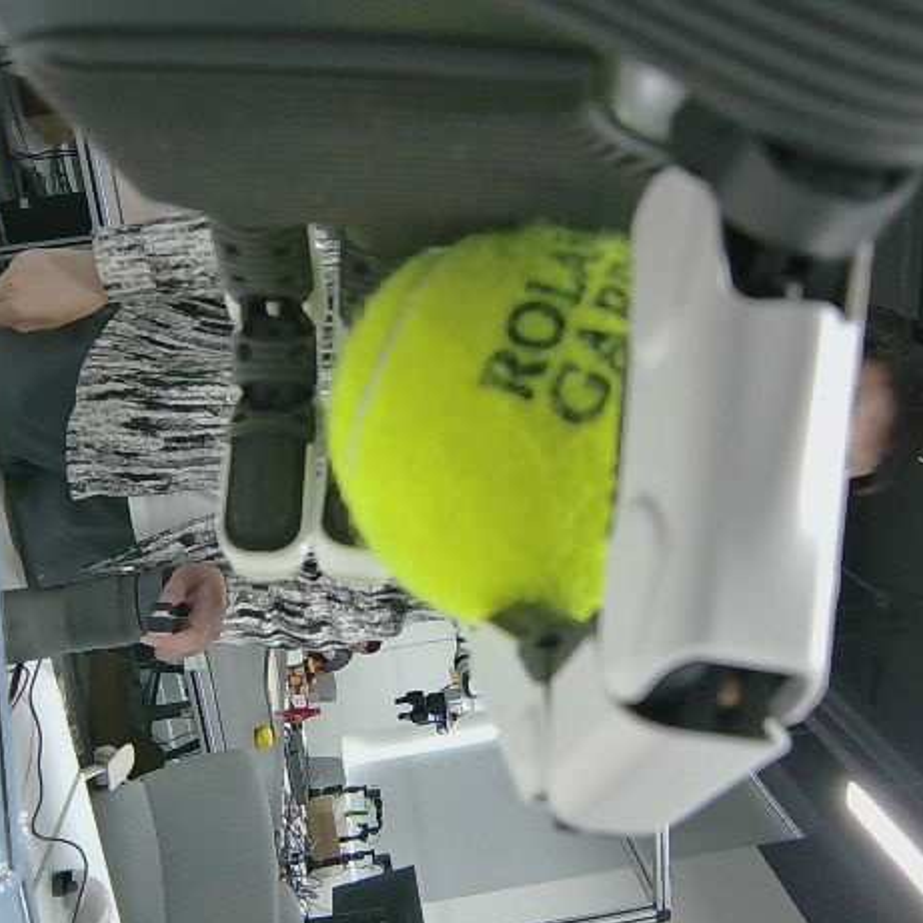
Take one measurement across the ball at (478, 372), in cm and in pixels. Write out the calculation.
Physical span ≈ 4.6 cm
Edge pixels: (454, 616), (493, 235)
Apparent span = √((493 − 454)² + (616 − 235)²) = 383 px
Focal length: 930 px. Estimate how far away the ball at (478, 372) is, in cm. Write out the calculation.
Distance from the camera = focal length × physical span / apparent span = 930 × 4.6 / 383 = 11.2 cm
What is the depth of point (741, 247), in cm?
7.1
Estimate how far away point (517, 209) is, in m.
0.100
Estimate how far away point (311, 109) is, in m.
0.083
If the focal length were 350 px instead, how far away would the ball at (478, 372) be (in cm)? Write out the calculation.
Distance from the camera = focal length × physical span / apparent span = 350 × 4.6 / 383 = 4.2 cm
